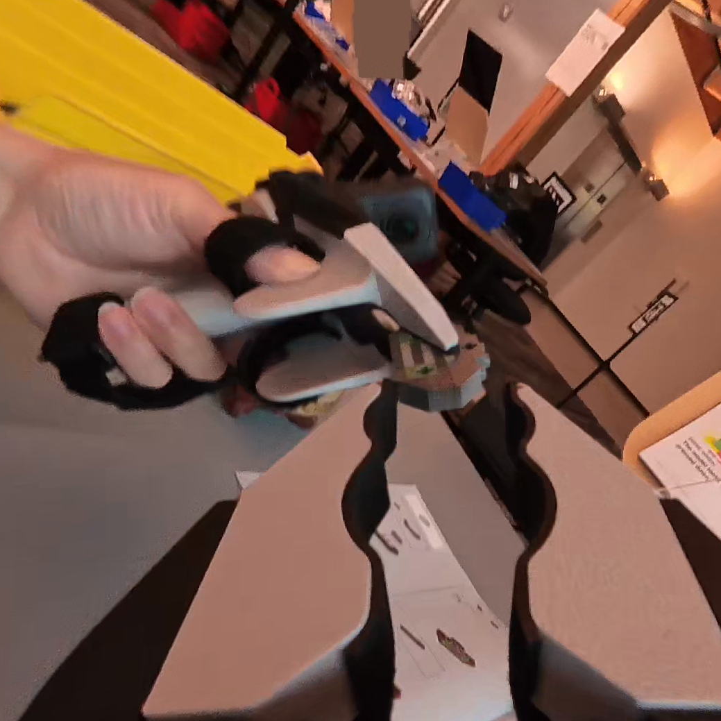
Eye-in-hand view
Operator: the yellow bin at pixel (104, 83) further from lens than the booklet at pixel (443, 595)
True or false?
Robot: true
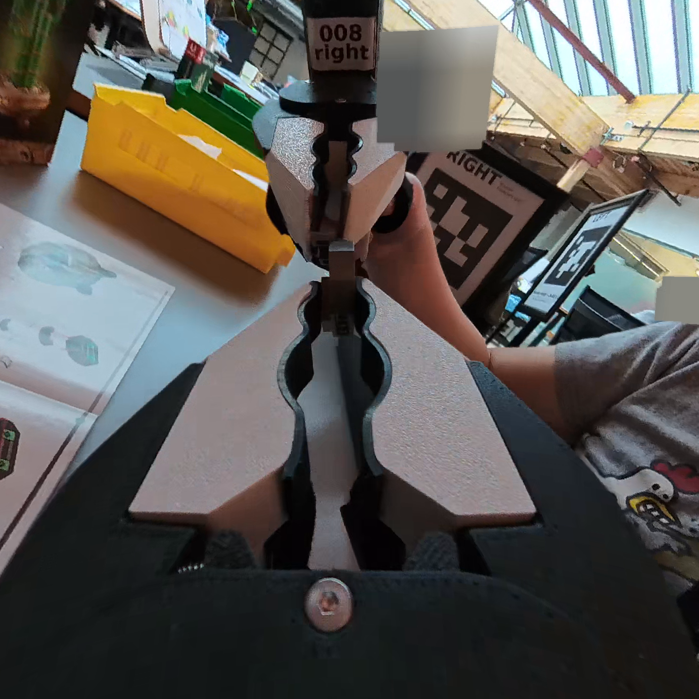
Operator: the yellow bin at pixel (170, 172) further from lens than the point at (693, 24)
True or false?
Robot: false
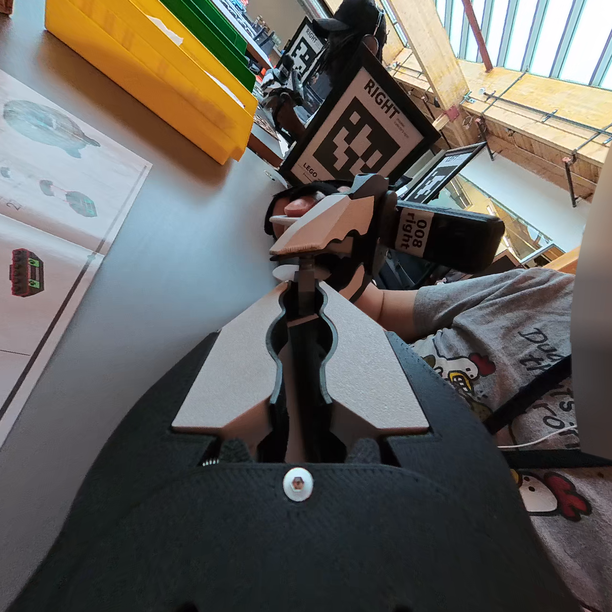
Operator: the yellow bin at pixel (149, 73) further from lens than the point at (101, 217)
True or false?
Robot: true
